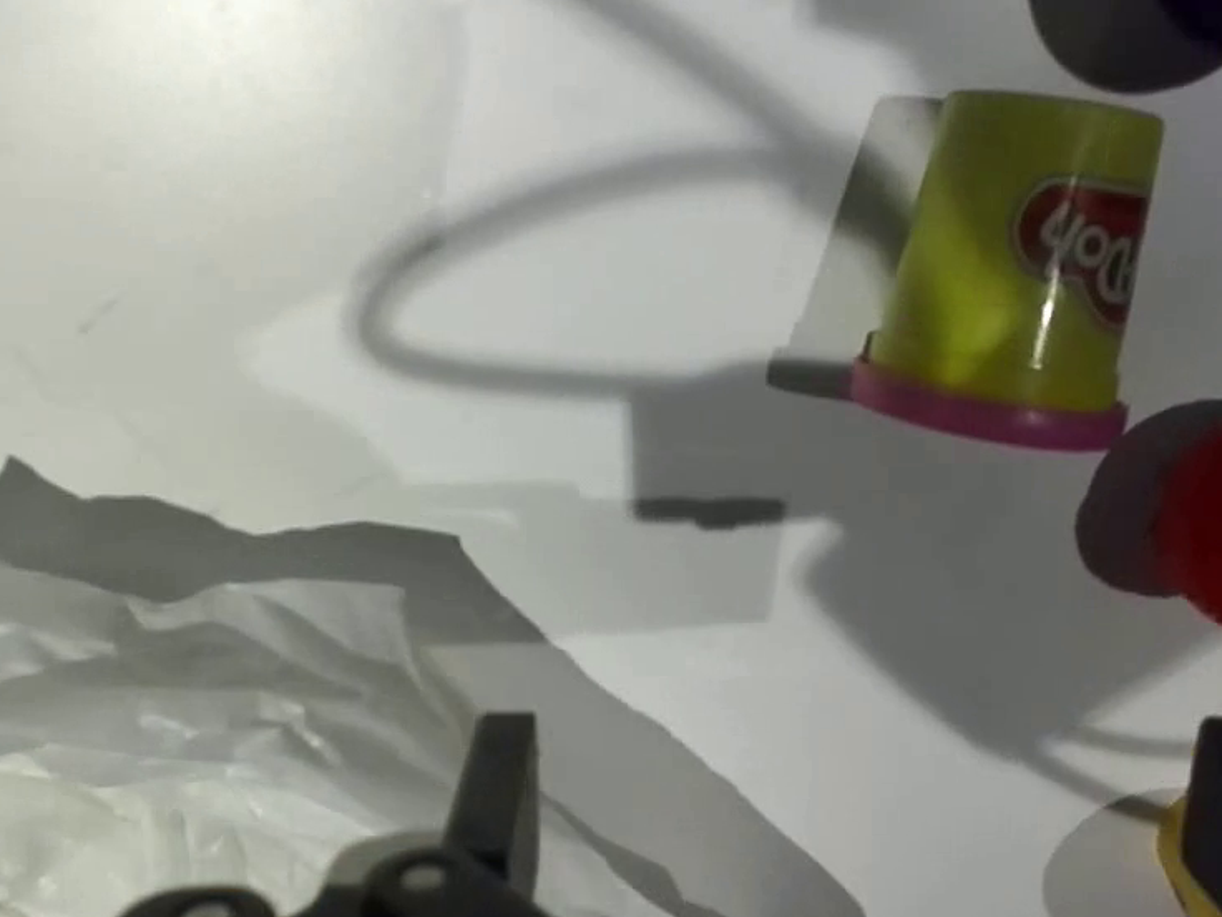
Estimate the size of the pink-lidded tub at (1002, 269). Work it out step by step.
True size ≈ 5.7 cm
Opposite edges: (984, 440), (1028, 95)
Apparent size = √((1028 - 984)² + (440 - 95)²) = 348 px
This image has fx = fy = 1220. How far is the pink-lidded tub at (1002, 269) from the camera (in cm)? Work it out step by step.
Depth = focal length × true size / apparent size = 1220 × 5.7 / 348 = 20.0 cm
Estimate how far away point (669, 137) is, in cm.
23.1
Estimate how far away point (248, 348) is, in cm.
24.9
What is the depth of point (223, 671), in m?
0.220
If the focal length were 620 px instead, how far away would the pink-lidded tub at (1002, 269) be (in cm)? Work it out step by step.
Depth = focal length × true size / apparent size = 620 × 5.7 / 348 = 10.2 cm
